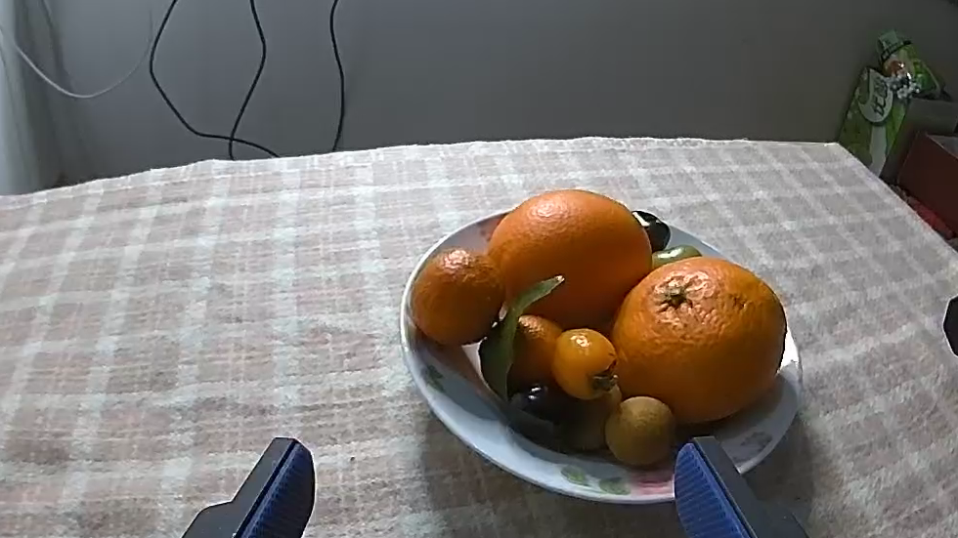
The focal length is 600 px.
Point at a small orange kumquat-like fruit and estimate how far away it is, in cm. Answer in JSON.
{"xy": [585, 361], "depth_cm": 20.8}
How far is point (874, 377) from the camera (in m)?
0.281
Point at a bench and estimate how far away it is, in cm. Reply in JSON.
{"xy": [114, 343], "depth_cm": 26.0}
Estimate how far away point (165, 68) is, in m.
0.555
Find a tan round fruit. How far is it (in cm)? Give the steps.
Pixel: (640, 428)
Edge pixels: (640, 395), (640, 469)
Size in the image = 469 - 395 = 74 px
Actual size ≈ 2.7 cm
Depth = focal length · actual size / size in the image = 600 · 2.7 / 74 = 21.9 cm
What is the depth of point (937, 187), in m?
0.754
